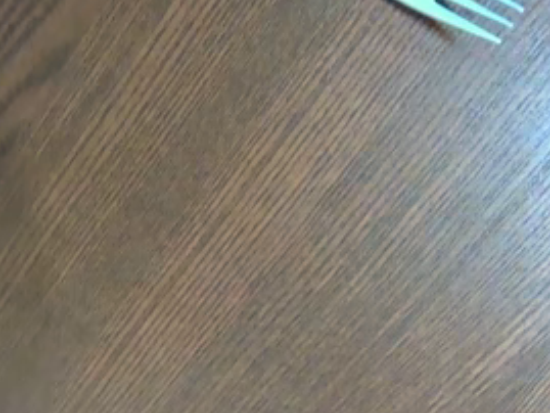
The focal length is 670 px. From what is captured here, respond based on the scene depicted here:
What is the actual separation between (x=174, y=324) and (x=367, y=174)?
0.087 metres

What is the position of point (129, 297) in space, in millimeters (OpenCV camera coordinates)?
(-53, 33, 237)

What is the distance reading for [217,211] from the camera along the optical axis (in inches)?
9.17

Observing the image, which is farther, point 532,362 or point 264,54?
point 532,362

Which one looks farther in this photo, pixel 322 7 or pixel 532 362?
pixel 532 362

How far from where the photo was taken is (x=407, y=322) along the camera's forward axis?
24.5cm

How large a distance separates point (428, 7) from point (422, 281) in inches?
3.61

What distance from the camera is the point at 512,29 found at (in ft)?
0.749

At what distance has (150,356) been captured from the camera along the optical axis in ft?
0.794

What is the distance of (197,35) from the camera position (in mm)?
221

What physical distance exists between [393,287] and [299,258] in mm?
35

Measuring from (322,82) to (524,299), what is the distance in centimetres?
10.6

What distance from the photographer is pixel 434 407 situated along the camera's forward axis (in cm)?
25.3

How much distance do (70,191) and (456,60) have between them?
13.7 cm

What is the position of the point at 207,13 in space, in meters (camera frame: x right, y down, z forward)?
(-0.023, -0.063, 0.220)

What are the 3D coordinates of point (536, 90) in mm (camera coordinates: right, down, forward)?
(85, -37, 232)

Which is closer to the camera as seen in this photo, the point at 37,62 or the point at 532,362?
the point at 37,62

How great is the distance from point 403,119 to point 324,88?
29 millimetres

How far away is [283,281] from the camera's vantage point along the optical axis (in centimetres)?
23.9

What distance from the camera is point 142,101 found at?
0.224 meters

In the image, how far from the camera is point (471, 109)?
0.762 ft
